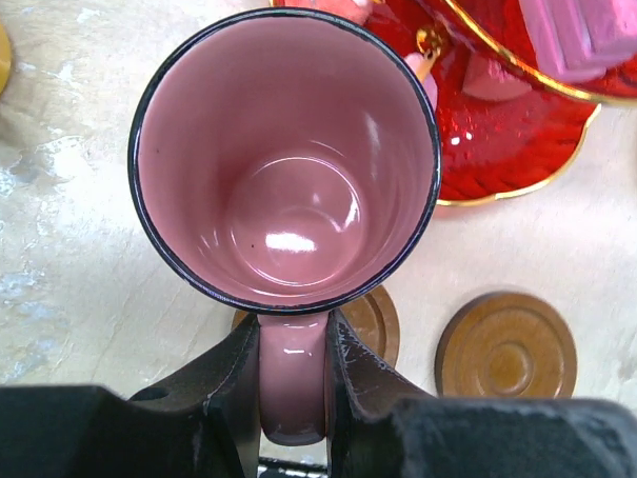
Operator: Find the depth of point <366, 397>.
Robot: 1.3in
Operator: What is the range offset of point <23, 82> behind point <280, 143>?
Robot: 3.2in
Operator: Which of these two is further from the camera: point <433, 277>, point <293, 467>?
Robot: point <433, 277>
